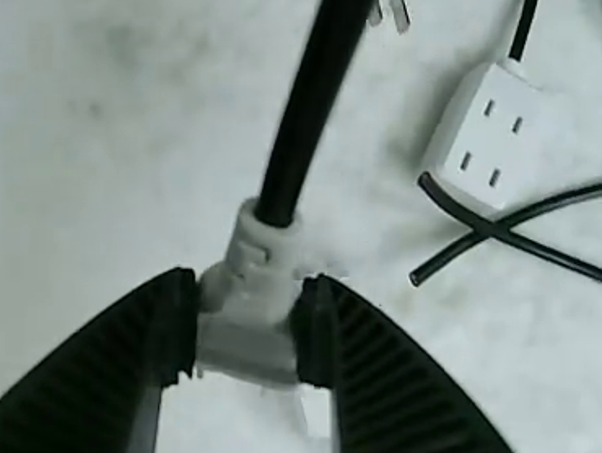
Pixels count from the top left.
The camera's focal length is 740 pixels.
Measure the width of the plug located at <484, 149> from the image. (Unit: centimetres) Digits only.
3.7
